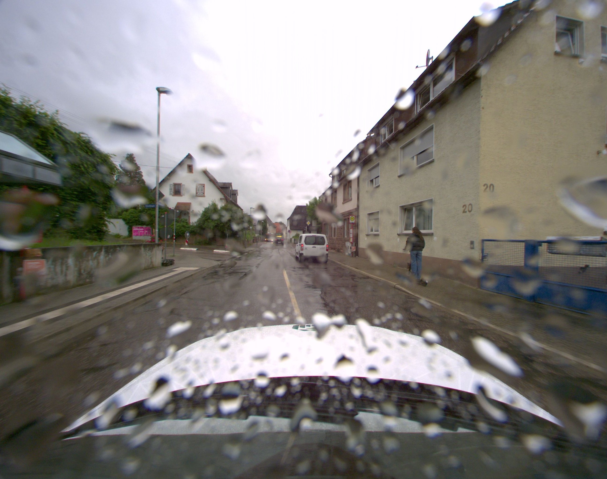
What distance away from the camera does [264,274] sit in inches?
361

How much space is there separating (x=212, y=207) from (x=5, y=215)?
2083 cm

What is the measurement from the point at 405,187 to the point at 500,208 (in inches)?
168

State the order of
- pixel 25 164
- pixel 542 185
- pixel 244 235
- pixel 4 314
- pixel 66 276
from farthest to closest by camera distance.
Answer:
1. pixel 244 235
2. pixel 542 185
3. pixel 66 276
4. pixel 4 314
5. pixel 25 164

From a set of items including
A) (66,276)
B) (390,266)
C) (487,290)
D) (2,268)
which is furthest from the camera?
(390,266)

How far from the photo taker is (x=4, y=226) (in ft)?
20.2

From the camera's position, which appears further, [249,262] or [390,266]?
[249,262]

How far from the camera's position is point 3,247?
5.03m

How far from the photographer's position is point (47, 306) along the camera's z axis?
14.9 feet

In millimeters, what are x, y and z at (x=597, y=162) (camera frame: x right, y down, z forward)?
(9665, -2504, 7588)

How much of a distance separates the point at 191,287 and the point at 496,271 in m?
9.07

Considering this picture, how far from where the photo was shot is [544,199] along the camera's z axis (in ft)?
23.9

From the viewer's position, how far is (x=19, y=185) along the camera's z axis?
4213 millimetres

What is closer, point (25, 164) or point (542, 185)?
point (25, 164)

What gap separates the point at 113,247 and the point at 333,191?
19.3 metres

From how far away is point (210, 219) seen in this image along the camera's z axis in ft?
85.8

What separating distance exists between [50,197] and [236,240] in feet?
70.3

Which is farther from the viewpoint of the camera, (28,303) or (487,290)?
(487,290)

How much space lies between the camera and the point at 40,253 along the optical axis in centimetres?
484

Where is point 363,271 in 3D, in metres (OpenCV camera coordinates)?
(2.49, 1.46, 10.14)

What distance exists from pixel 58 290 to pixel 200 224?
21.1m

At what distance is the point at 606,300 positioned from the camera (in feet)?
14.2

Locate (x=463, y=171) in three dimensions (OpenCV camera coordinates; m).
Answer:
(5.13, -2.17, 7.49)
